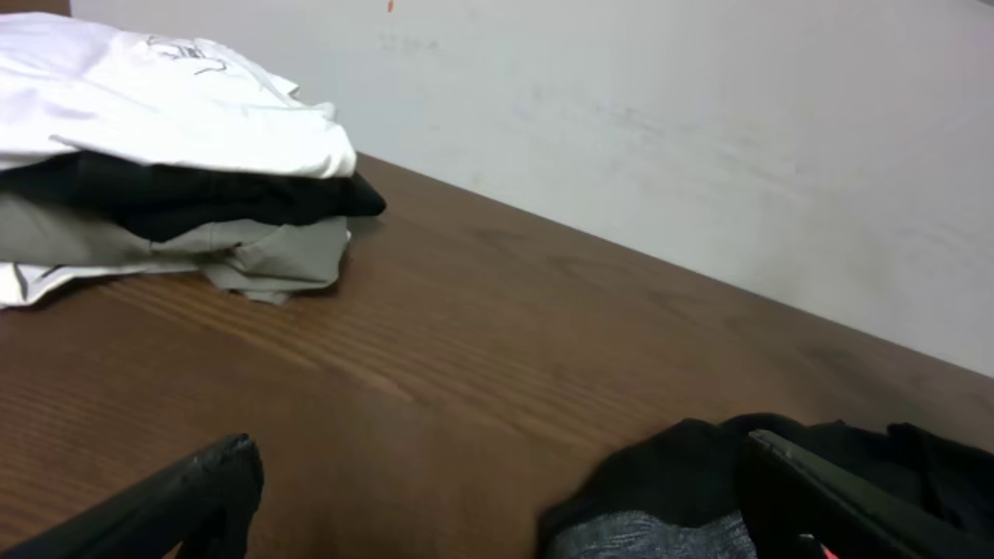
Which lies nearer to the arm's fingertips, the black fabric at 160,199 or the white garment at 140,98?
black fabric

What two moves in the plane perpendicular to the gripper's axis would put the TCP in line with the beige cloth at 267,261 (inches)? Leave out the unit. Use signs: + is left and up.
5.9, -2.3

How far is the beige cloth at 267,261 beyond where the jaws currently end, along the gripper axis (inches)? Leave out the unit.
8.8

